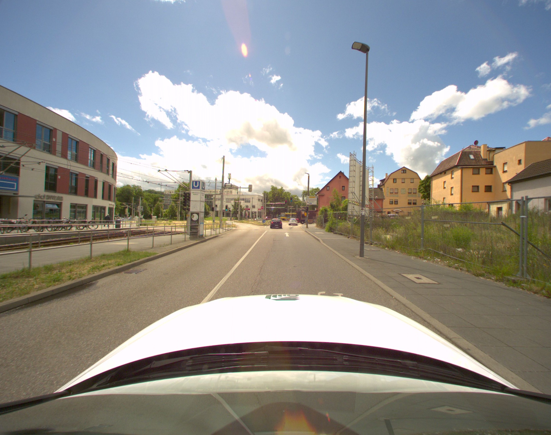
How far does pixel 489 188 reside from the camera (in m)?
36.0

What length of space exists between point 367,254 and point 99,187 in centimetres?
3772

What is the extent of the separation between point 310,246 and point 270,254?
10.7ft

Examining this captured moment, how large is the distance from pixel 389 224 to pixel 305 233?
7.65 meters

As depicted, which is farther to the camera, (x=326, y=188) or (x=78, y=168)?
(x=326, y=188)

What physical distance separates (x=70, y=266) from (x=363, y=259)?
8.85m

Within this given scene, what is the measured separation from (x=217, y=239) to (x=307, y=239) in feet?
20.7

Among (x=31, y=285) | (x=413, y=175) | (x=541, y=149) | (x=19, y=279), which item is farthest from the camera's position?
(x=413, y=175)

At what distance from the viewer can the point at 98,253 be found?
7.39m

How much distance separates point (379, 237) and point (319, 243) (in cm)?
325

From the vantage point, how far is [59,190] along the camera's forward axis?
23121 millimetres

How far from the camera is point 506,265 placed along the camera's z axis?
5.61 meters

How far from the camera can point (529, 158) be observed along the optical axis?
3030cm

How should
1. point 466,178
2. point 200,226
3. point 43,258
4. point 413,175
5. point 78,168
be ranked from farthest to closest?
point 413,175 → point 466,178 → point 78,168 → point 200,226 → point 43,258

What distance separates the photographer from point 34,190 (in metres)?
20.5

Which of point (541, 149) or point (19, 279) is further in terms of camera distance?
point (541, 149)

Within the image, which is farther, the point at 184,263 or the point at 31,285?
the point at 184,263

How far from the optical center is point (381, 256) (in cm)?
799

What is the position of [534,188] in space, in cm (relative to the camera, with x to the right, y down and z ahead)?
(2050, -223, 1655)

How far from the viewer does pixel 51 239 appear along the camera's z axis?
15701 mm

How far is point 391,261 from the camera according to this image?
7040mm

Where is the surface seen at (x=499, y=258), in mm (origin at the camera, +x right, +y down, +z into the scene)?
(5553, 1053, 5200)

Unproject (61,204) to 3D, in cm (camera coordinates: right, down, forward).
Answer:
(-2481, -139, 2354)
